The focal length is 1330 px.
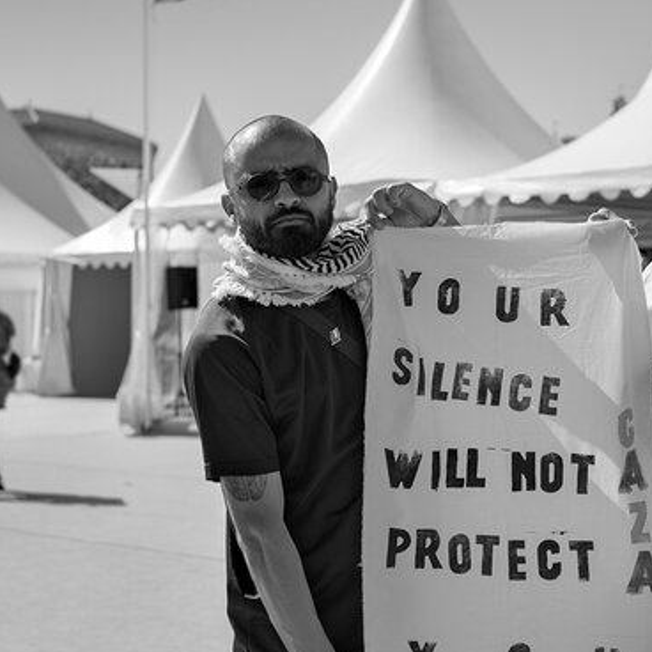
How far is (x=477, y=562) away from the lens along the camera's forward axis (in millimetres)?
2317

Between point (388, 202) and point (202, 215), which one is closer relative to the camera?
point (388, 202)

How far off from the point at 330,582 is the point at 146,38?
16.0 meters

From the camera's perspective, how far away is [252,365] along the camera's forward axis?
7.46 feet

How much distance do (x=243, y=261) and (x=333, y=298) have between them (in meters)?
0.18

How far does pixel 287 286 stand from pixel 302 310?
0.05 meters

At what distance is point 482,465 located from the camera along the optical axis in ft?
7.69

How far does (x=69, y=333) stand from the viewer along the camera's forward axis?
2523 cm

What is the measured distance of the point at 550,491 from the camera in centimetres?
232

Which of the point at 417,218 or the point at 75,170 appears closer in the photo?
the point at 417,218

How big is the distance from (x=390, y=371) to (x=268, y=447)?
263 millimetres

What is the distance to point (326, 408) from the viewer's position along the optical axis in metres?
2.35

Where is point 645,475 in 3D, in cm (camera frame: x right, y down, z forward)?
(55, 26, 227)

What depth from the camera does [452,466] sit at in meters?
2.35

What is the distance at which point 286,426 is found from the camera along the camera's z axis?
2.33 meters

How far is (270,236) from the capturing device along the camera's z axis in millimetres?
2354

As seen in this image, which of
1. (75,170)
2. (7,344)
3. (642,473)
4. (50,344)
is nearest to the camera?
(642,473)

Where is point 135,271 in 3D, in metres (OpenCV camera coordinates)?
(-2.50, -0.71, 17.66)

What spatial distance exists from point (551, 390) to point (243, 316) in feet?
1.83

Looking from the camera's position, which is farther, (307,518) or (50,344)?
(50,344)

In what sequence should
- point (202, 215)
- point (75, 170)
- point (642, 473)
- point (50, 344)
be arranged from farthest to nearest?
1. point (75, 170)
2. point (50, 344)
3. point (202, 215)
4. point (642, 473)

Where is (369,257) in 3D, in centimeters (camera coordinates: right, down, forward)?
(8, -13, 244)

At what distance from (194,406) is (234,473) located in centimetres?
13
